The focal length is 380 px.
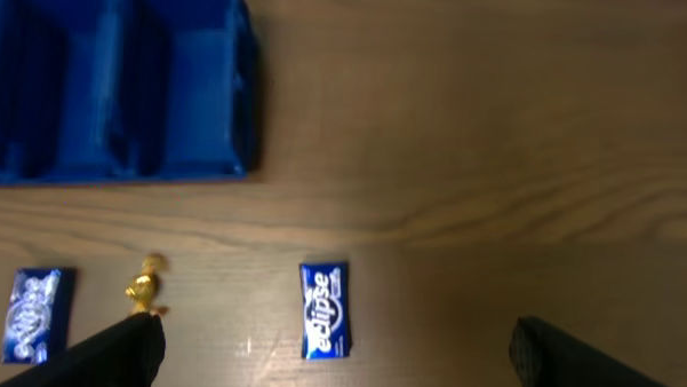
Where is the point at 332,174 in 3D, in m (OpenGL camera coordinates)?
(-0.010, 0.017, -0.346)

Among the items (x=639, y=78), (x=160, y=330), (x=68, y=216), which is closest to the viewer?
(x=160, y=330)

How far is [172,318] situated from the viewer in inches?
12.58

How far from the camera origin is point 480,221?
0.337 meters

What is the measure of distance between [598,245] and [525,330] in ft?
0.988

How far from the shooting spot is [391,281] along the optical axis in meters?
0.326

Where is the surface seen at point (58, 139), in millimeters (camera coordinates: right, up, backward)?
(-268, 51, -349)

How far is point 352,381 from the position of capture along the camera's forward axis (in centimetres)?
30.9

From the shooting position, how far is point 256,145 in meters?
0.352

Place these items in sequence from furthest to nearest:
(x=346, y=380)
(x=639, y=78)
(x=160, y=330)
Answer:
1. (x=639, y=78)
2. (x=346, y=380)
3. (x=160, y=330)

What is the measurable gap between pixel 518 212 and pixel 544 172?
4.7cm

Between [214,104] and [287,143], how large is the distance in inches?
3.17

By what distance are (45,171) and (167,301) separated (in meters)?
0.160

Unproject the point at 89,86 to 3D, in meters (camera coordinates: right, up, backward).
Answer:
(-0.246, 0.104, -0.360)

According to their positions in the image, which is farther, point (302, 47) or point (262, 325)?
point (302, 47)

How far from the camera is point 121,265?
0.329 metres

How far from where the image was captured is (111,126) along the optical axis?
0.279m

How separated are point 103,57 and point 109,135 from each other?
0.198 feet

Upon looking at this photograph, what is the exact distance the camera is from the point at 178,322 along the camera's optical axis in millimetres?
319

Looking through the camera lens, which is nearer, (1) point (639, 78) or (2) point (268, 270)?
(2) point (268, 270)

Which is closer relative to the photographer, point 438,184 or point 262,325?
point 262,325

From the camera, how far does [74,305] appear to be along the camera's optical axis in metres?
0.322

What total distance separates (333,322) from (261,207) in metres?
0.120
